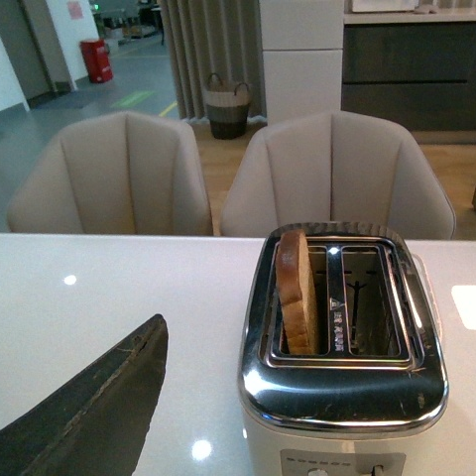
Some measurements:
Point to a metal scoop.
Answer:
I don't see a metal scoop.
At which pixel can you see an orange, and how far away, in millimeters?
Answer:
This image doesn't seem to have an orange in it.
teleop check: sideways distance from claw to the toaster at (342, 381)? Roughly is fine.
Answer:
right 23 millimetres
